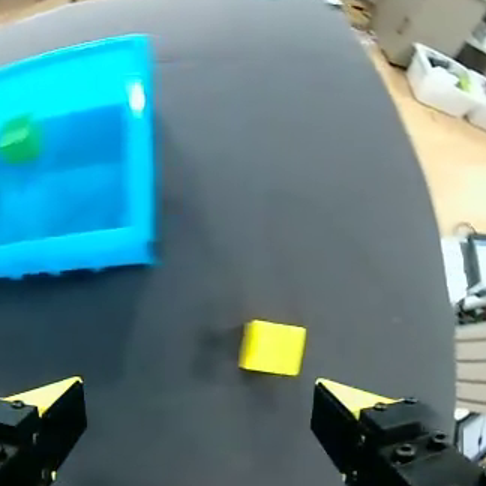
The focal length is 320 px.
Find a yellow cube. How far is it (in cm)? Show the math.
Position in the image: (275, 345)
Endpoints: (269, 372), (277, 323)
Span in the image = √((277 - 269)² + (372 - 323)²) = 50 px
Physical span ≈ 3.0 cm
Distance = focal length · physical span / span in the image = 320 · 3.0 / 50 = 19.2 cm
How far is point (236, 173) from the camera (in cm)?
24.0
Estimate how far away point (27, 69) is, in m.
0.19
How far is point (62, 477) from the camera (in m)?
0.18
